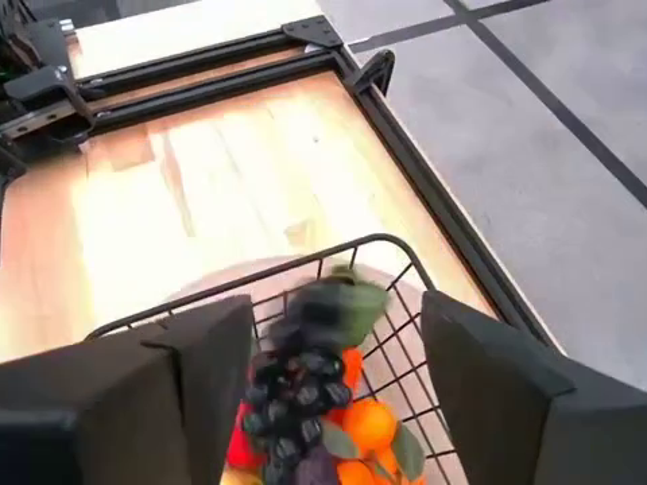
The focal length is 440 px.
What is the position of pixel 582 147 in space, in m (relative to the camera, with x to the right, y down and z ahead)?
(0.932, -0.343, 1.642)

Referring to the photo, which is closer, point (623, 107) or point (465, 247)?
point (465, 247)

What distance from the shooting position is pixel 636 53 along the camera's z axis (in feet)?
6.316

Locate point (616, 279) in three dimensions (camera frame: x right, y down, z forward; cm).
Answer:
(88.8, 11.3, 139.1)

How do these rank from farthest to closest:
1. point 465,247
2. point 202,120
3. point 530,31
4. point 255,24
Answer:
point 530,31 → point 255,24 → point 202,120 → point 465,247

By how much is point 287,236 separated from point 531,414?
1.234 feet

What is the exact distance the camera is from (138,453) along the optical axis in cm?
5.2

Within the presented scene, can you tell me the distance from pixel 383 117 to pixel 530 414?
18.75 inches

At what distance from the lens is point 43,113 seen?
0.903 feet

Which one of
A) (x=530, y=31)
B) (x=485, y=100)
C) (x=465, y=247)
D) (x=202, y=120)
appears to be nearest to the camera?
(x=465, y=247)

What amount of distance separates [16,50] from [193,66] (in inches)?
7.87

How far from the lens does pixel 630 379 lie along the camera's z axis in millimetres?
1245

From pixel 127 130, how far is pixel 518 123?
1.546 m

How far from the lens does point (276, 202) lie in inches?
17.79

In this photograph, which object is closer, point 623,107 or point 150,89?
point 150,89

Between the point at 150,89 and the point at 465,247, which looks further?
the point at 150,89

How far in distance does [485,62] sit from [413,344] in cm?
174.3

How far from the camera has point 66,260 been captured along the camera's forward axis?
1.314 feet

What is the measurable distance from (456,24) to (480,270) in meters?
1.831

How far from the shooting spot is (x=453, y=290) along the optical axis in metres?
0.424

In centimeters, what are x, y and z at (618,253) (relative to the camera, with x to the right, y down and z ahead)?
(92.0, 3.6, 143.4)

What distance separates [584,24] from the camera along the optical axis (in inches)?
78.52

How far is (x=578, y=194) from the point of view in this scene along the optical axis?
5.036 feet
